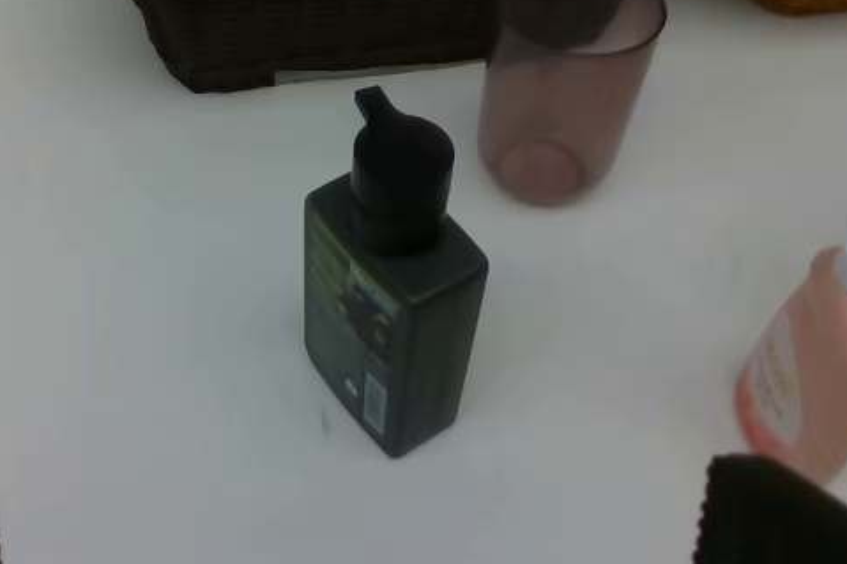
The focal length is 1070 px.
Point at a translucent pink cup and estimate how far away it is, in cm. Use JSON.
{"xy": [568, 78], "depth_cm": 42.9}
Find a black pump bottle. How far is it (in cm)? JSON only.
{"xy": [393, 308], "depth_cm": 34.1}
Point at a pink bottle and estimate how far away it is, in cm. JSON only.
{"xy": [812, 370], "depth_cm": 36.9}
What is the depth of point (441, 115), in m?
0.534
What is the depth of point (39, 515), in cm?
39.3
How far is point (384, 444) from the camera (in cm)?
40.6
